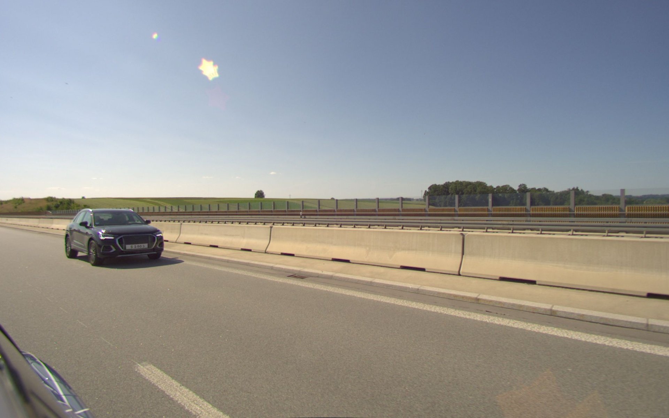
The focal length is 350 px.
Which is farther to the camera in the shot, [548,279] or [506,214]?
[506,214]

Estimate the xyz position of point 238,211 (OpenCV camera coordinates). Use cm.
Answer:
(-981, 35, 3771)

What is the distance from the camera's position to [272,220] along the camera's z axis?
31403 millimetres

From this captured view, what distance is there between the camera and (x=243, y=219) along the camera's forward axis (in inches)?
1364

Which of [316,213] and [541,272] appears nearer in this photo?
[541,272]

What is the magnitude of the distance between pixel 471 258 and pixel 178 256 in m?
9.50

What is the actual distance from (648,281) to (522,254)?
5.49 ft

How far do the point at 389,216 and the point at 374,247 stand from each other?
55.5 ft

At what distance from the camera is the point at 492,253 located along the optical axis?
648cm

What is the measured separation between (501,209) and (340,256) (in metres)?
14.9

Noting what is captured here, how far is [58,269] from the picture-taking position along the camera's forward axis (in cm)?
952

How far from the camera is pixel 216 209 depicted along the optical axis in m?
40.3

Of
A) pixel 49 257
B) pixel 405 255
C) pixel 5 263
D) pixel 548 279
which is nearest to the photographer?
pixel 548 279

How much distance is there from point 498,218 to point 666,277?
15.9 m

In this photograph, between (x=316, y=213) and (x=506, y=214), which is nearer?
(x=506, y=214)

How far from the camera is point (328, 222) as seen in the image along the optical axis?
88.4ft

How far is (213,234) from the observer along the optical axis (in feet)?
42.6

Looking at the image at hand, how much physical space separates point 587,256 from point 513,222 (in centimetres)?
1418

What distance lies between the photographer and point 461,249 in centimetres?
688

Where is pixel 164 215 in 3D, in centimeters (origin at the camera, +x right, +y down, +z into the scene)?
(-2334, 99, 4916)

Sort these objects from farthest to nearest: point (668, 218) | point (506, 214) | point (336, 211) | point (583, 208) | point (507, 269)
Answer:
point (336, 211)
point (506, 214)
point (583, 208)
point (668, 218)
point (507, 269)

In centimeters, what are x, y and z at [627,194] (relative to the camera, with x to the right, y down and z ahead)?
(1412, -62, 1646)

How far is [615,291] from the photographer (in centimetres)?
520
